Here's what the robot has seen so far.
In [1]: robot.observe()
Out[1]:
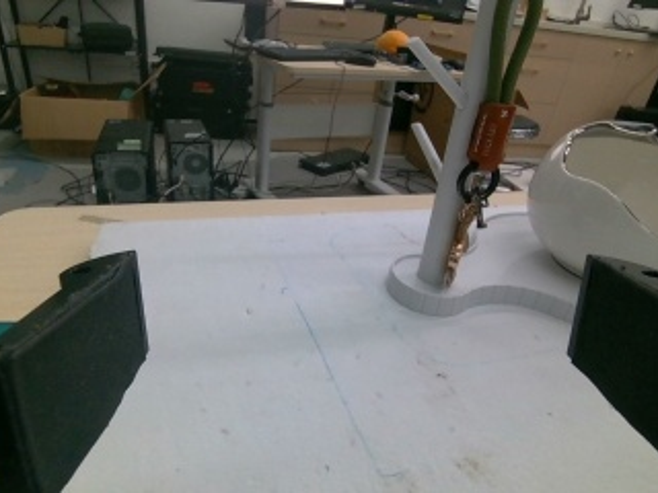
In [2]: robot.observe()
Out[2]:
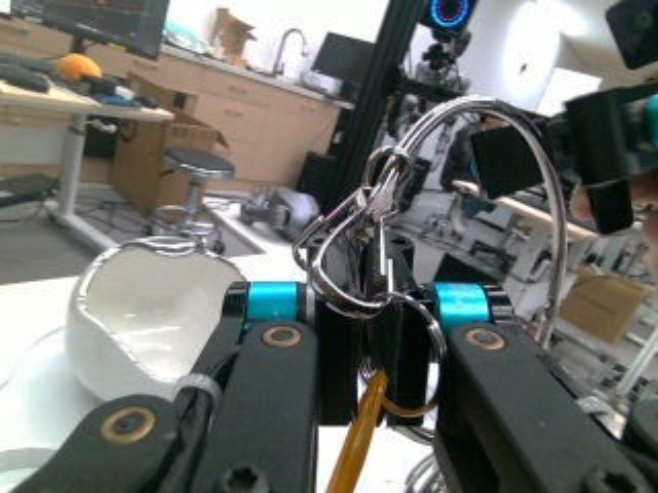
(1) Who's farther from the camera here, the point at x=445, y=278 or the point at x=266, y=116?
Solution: The point at x=266, y=116.
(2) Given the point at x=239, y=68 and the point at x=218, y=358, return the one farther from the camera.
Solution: The point at x=239, y=68.
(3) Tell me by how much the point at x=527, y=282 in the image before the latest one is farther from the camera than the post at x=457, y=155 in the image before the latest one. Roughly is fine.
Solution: 6 cm.
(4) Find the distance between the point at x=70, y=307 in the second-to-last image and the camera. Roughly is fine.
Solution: 6 cm.
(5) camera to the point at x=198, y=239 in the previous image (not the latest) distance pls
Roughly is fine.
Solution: 35 cm.
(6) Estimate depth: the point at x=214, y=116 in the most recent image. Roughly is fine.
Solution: 292 cm.
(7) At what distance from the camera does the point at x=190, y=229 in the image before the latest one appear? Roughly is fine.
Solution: 37 cm.
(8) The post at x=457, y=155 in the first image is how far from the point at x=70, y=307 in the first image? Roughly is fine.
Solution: 24 cm.
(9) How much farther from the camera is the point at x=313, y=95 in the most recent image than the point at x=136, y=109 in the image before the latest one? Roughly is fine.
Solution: 125 cm.
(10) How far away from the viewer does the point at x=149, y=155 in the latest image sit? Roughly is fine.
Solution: 222 cm.
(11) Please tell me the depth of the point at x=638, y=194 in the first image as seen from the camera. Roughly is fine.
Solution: 37 cm.
